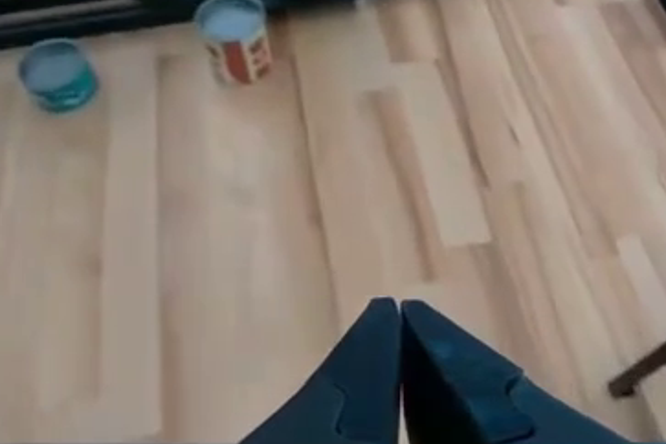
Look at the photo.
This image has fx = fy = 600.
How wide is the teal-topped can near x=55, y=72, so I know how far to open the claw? around 0.063 m
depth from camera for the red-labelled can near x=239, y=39 around 0.532 m
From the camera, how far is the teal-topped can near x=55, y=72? around 0.554 m
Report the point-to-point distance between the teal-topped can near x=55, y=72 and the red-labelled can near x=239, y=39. around 0.180 m
